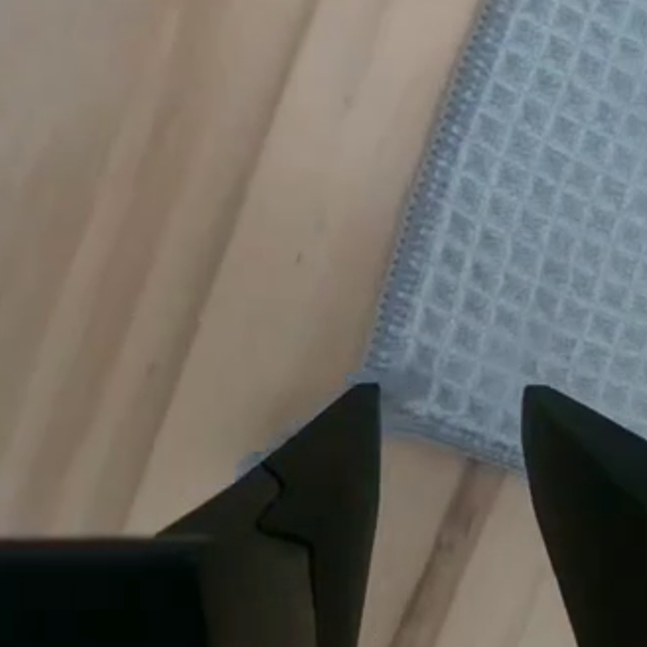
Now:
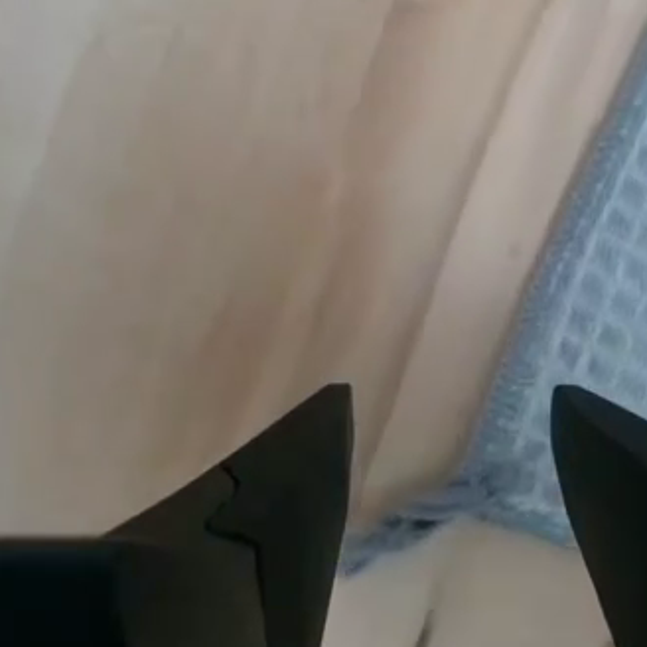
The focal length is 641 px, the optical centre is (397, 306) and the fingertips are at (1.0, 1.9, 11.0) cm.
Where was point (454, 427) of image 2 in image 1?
[344, 330]
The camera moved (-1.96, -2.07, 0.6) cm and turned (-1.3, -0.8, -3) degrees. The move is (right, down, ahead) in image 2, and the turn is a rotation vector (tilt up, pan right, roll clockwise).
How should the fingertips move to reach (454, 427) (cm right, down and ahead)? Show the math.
In image 1: (344, 330)
Lens distortion: small
Without the rotation = (344, 330) rotated by (1.3, 0.8, 3) degrees = (352, 313)
Disparity in y = 313 - 427 = -114 px
Pixels from centre = 313 - 306 = 7 px
Depth = (focal length * move down - pixels from centre * move ahead) / disparity = (641 * (-2.07) - 7 * 0.6) / (-114) = (-1326.87 - 4.2) / (-114) = -1331.07 / (-114) = 11.7 cm
Right of the camera = (x - centre x) * depth / focal length = (454 - 397) * 11.7 / 641 = 1.0 cm
Down from the camera = (y - centre y) * depth / focal length = (427 - 306) * 11.7 / 641 = 2.2 cm
Offset = (right, down, depth) - fingertips = (1.0, 2.2, 11.7) - (1.0, 1.9, 11.0) = (0.0, 0.3, 0.7) cm
Between the fingers? maybe
